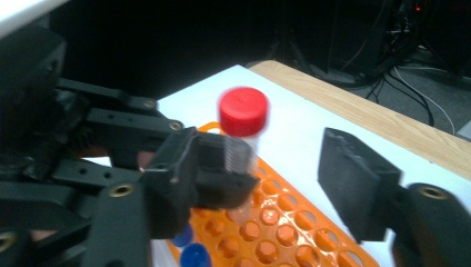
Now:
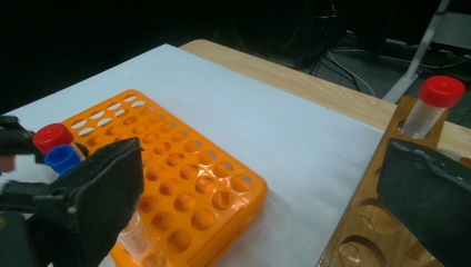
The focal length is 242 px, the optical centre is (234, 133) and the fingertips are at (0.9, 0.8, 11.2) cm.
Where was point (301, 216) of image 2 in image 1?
out of view
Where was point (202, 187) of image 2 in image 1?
[305, 260]
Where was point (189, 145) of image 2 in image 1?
[283, 200]
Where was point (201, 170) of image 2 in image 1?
[300, 237]
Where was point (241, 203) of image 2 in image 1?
out of view
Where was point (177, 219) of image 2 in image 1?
out of view
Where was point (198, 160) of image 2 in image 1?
[295, 222]
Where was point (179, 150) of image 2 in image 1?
[272, 205]
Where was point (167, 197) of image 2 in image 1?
[265, 265]
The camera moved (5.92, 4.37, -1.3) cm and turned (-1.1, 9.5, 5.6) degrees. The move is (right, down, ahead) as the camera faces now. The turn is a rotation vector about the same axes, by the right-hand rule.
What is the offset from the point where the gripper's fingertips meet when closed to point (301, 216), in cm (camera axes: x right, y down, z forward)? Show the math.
Match in image 1: out of view, so can't triangulate
Depth by eye: about 23.2 cm
Right of the camera = (x - centre x) * depth / focal length = (301 - 234) * 23.2 / 242 = 6.4 cm
Down from the camera = (y - centre y) * depth / focal length = (216 - 133) * 23.2 / 242 = 8.0 cm
Offset = (right, down, depth) - fingertips = (6.4, 8.0, 23.2) - (0.9, 0.8, 11.2) = (5.5, 7.2, 12.0) cm
If I closed now, would that point be between the fingertips? no
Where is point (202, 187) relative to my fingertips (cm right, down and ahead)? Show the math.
Match in image 1: (305, 260)
Lens distortion: small
Without the rotation = (305, 260) rotated by (1.1, -9.5, -5.6) degrees = (274, 244)
Shift in x = 274 - 202 = 72 px
Pixels from centre = 274 - 234 = 40 px
Depth = (focal length * move right - pixels from centre * move ahead) / shift = (242 * 5.92 - 40 * (-1.3)) / 72 = (1432.64 - (-52)) / 72 = 1484.64 / 72 = 20.6 cm
Right of the camera = (x - centre x) * depth / focal length = (202 - 234) * 20.6 / 242 = -2.7 cm
Down from the camera = (y - centre y) * depth / focal length = (187 - 133) * 20.6 / 242 = 4.6 cm
Offset = (right, down, depth) - fingertips = (-2.7, 4.6, 20.6) - (0.9, 0.8, 11.2) = (-3.6, 3.8, 9.4) cm
If I closed now, would that point be between the fingertips? no
